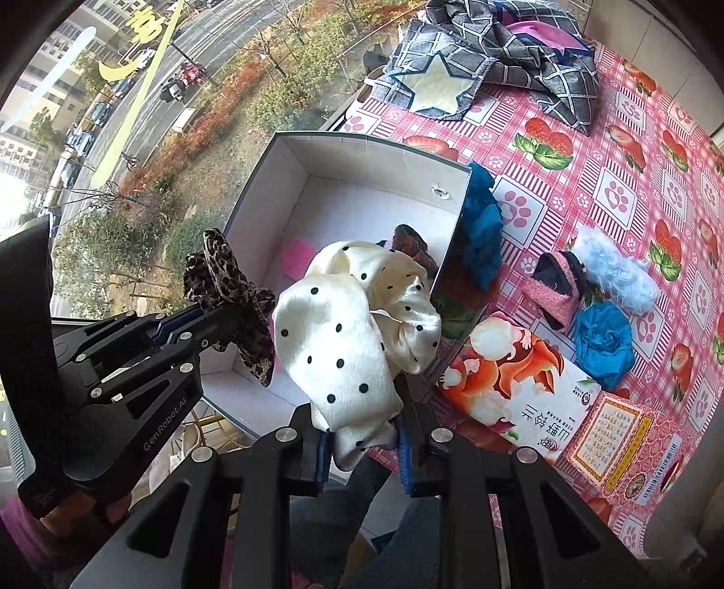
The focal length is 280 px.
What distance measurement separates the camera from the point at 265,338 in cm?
19.3

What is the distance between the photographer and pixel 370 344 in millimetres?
81

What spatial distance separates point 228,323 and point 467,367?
0.616 ft

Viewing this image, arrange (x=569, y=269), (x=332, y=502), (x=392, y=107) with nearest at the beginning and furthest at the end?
(x=569, y=269)
(x=392, y=107)
(x=332, y=502)

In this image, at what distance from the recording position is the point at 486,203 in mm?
252

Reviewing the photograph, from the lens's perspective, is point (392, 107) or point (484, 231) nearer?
point (484, 231)

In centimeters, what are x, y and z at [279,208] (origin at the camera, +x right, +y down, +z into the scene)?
(-10.3, -12.3, 31.1)

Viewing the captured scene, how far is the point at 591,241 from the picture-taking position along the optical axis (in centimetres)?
21.5

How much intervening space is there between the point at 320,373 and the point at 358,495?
47.9 cm

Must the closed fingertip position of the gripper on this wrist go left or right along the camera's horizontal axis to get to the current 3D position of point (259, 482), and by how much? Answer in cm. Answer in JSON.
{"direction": "left", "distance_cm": 2.7}

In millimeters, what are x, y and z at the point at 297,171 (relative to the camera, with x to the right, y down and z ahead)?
(-84, -171, 307)

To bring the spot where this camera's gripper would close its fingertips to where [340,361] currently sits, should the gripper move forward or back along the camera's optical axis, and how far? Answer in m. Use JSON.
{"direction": "back", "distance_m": 0.045}

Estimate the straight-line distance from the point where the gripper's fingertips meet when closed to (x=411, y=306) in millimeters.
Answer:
46

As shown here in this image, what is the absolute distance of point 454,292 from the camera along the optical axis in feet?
0.955

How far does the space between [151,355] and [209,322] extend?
4.6 cm

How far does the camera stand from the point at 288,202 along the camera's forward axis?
0.321 m

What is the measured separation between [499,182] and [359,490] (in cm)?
55.3

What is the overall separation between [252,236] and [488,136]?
32.0 centimetres

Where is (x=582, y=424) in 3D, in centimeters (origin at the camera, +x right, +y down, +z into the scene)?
(21.7, 11.4, 19.9)

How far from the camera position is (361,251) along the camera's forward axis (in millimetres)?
103

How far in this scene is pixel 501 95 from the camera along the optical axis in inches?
11.17

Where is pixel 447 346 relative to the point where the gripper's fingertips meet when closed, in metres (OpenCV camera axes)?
(0.087, 0.003, 0.160)

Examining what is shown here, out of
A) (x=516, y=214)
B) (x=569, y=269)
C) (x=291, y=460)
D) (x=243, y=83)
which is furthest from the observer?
(x=243, y=83)

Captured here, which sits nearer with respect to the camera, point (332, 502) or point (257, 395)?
point (257, 395)

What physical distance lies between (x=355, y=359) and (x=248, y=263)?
26.1 cm

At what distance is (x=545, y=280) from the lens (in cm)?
23.6

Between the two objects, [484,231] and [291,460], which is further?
[484,231]
